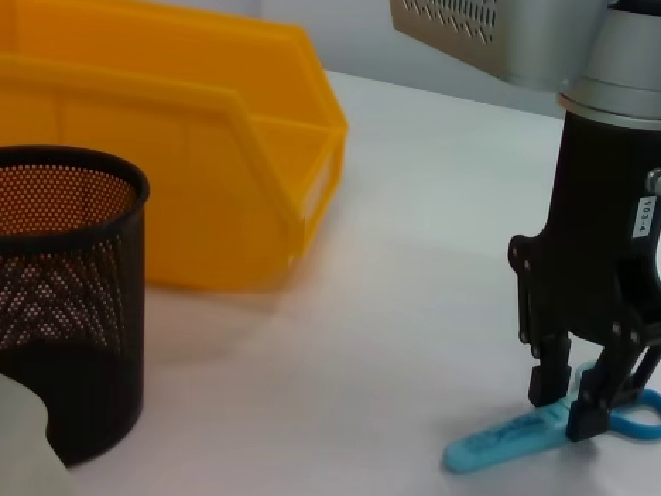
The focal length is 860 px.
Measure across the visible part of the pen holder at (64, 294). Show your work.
Physical size: about 12.7 cm
Edges: (74, 149), (74, 465)
Size in pixels = 465 - 149 = 316 px
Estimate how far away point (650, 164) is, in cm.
31.5
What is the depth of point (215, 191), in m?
0.43
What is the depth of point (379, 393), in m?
0.41
